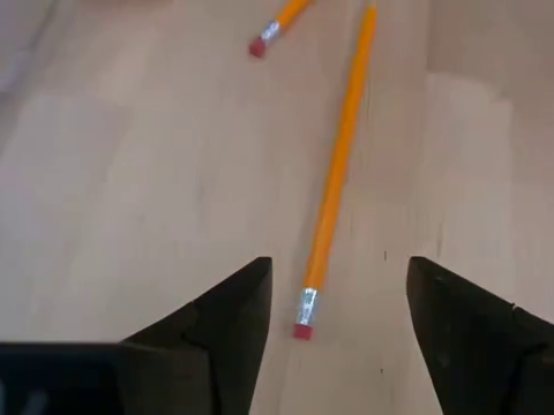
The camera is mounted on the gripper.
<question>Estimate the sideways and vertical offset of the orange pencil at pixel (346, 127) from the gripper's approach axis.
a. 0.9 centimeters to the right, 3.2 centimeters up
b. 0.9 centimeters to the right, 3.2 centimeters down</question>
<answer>a</answer>
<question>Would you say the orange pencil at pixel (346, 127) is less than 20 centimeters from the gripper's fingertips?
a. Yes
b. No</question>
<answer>a</answer>
